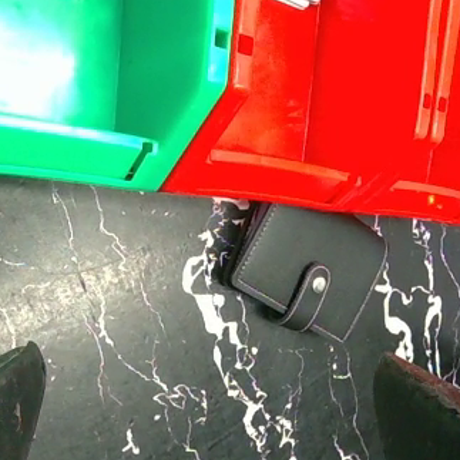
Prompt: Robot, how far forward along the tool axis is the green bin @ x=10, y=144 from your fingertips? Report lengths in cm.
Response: 8.9

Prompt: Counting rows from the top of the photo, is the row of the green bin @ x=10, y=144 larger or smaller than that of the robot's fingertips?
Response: smaller

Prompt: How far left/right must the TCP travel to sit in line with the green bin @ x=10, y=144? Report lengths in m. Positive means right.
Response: -0.072

